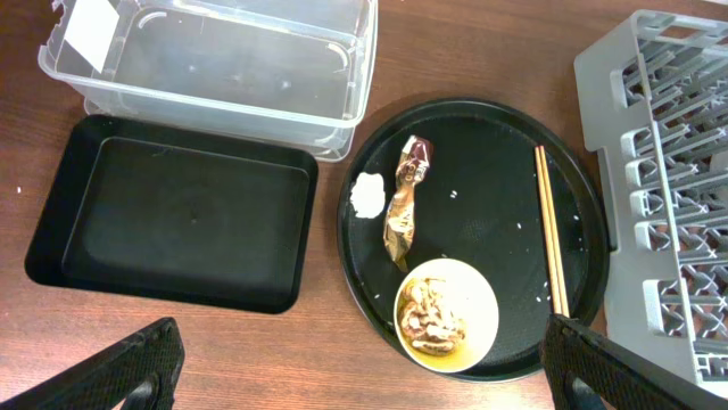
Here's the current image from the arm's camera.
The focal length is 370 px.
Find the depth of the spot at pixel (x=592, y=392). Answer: 0.082m
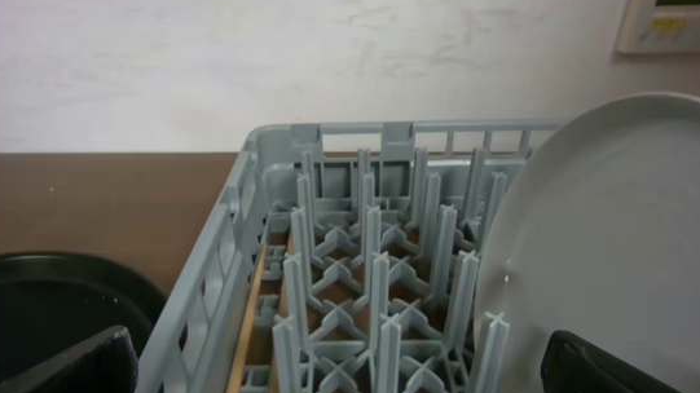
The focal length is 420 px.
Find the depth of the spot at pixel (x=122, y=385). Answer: 0.088m
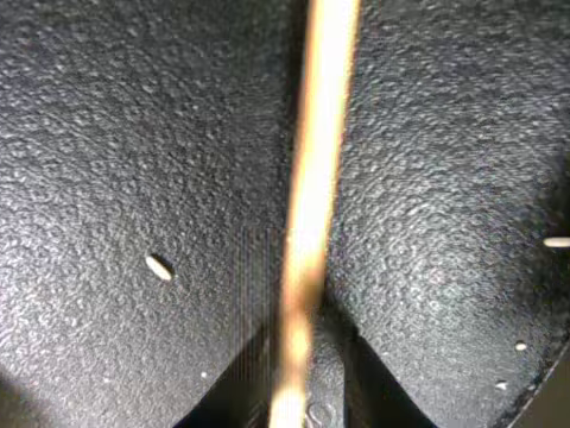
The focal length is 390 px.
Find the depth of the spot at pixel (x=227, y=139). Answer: 0.074m
